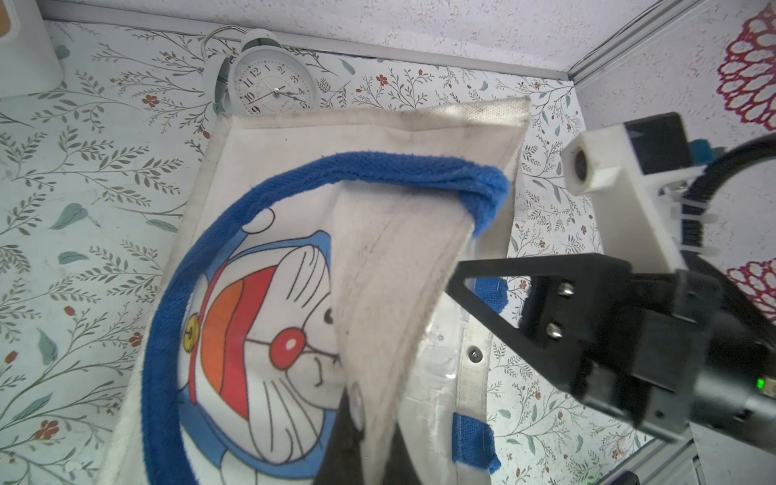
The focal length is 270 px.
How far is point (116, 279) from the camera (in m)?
0.278
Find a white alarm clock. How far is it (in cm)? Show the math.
Pixel: (262, 83)
Opposite edges: (203, 71), (307, 69)
Apparent size = √((307 - 203)² + (71 - 69)²) = 104 px
True size ≈ 11.4 cm
Depth = focal length × true size / apparent size = 270 × 11.4 / 104 = 29.6 cm
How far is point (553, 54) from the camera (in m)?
0.587
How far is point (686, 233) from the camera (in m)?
0.126
